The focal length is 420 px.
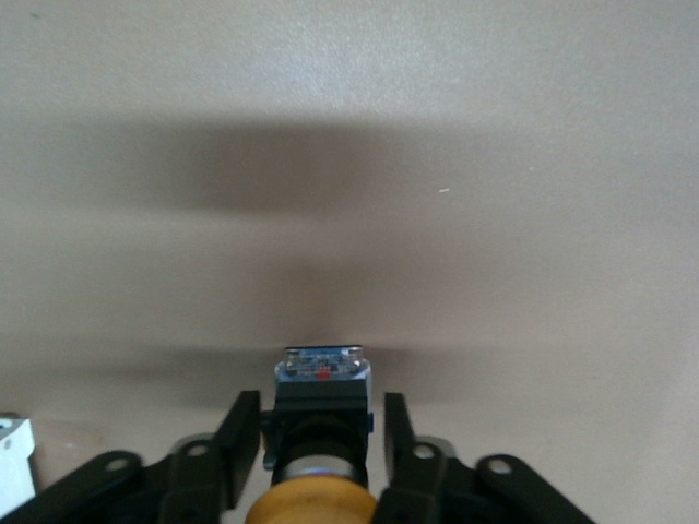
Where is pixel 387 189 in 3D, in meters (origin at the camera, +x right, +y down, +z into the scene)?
(0.013, -0.028, 0.157)

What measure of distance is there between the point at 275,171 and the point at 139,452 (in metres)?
0.14

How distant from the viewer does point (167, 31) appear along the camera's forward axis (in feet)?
0.45

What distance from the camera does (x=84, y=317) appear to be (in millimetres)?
165

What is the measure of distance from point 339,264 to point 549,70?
0.10 m

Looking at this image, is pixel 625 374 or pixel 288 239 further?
pixel 625 374

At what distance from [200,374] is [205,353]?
0.035 ft

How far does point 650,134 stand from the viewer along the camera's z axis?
0.514ft

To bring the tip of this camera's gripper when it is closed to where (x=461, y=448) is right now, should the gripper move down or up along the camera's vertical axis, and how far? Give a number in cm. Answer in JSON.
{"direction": "down", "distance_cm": 2.6}

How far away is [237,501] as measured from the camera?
0.417 ft

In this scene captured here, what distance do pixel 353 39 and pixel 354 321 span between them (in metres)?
0.10

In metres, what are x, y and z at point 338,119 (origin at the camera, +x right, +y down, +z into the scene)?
(-0.005, -0.051, 0.149)

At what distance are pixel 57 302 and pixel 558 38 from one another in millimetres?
209

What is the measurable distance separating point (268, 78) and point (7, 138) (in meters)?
0.09

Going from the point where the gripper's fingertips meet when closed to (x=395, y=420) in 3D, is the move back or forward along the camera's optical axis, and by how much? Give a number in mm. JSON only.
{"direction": "back", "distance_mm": 30}

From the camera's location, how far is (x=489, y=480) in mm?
103

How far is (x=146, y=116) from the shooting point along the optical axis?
144mm

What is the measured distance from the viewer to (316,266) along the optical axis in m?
0.16

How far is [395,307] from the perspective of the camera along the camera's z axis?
0.17 meters

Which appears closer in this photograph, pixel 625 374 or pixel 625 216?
pixel 625 216

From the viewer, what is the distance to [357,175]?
15.5 centimetres

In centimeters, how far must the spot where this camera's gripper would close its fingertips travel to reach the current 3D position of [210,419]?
5.4

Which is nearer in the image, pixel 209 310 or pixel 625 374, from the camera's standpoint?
pixel 209 310

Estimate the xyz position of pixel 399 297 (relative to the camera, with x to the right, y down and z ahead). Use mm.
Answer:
(19, 14, 170)

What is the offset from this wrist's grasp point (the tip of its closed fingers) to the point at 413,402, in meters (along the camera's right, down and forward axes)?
(0.038, 0.001, 0.022)
